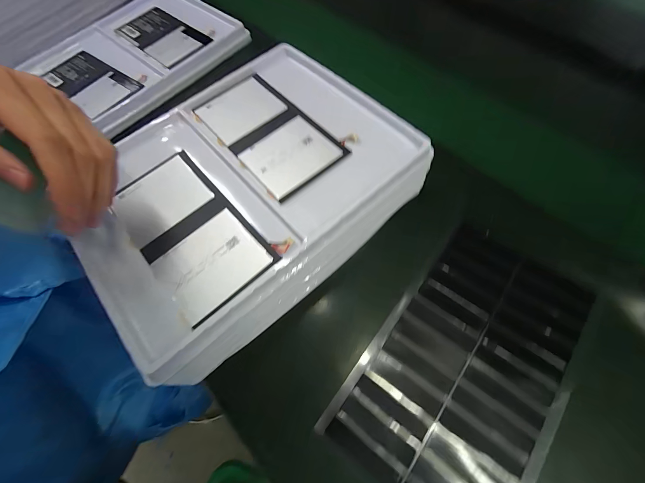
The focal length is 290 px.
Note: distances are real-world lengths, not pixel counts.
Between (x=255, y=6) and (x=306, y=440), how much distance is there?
835mm

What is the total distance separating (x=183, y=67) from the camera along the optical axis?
1.528 feet

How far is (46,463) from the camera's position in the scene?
7.88 inches

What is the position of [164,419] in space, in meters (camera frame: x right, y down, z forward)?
(-0.208, 0.235, 0.388)

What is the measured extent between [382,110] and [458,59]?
0.301 meters

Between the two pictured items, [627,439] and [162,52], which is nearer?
[162,52]

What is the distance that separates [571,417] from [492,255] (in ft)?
2.825

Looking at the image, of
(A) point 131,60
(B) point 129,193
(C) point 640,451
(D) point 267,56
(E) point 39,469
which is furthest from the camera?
(C) point 640,451

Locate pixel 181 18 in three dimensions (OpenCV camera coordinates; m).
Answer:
(-0.249, -0.394, 0.520)

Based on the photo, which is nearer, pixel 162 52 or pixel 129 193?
pixel 129 193

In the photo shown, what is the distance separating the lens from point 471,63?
1.591 feet

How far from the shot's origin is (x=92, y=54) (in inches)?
19.58

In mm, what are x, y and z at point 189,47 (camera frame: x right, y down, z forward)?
(-220, -321, 487)

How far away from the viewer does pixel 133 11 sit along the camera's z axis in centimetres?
53.4

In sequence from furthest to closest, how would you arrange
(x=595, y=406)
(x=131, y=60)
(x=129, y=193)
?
1. (x=595, y=406)
2. (x=131, y=60)
3. (x=129, y=193)

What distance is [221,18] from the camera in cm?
50.7

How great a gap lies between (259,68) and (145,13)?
1.150ft

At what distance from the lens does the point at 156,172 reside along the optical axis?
30.5 cm

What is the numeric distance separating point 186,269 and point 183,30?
1.549 ft

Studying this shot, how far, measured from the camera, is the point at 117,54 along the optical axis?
491 millimetres

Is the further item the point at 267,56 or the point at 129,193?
the point at 267,56

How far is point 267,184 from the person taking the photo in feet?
0.950

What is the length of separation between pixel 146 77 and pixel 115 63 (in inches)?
3.00
